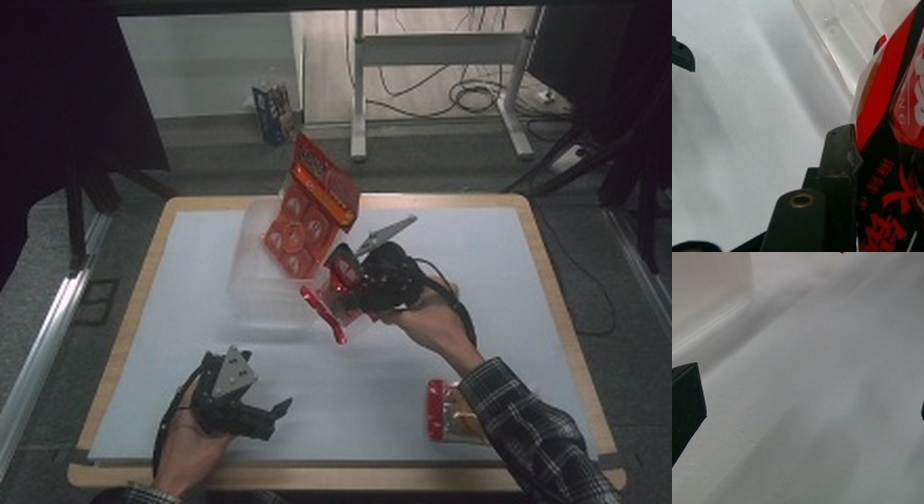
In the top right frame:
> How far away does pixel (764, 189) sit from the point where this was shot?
approximately 23.7 centimetres
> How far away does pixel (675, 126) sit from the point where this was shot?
approximately 28.6 centimetres
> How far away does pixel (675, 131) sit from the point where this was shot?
approximately 28.3 centimetres
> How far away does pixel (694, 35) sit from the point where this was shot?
approximately 32.8 centimetres
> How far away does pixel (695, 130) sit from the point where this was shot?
approximately 27.8 centimetres
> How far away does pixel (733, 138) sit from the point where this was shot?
approximately 26.3 centimetres
